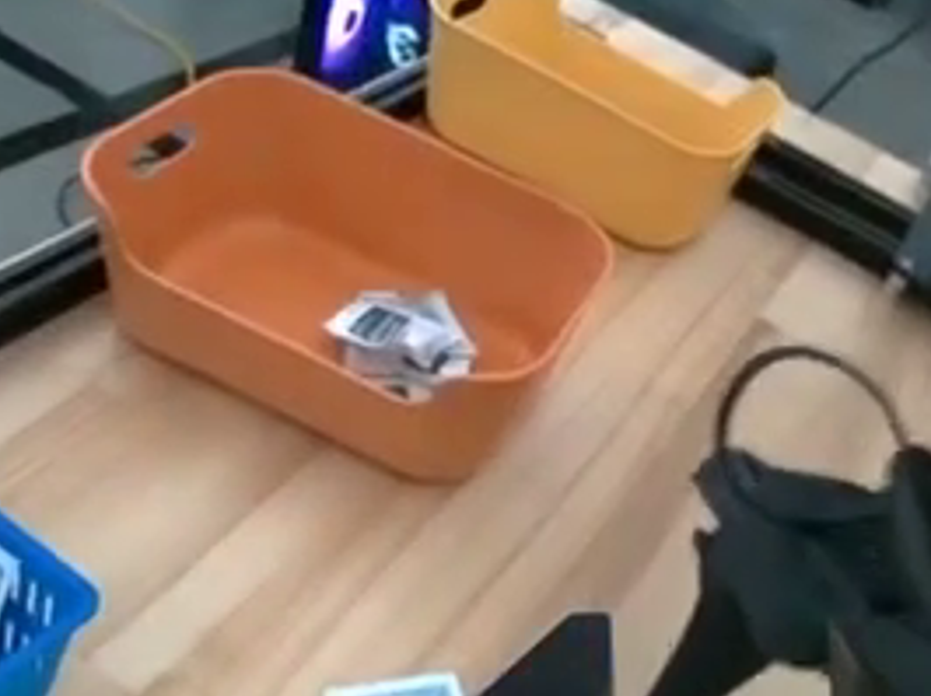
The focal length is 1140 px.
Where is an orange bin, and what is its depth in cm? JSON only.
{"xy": [285, 204], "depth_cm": 56.3}
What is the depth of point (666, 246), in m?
0.677
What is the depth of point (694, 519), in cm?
53.1
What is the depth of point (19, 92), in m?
1.960
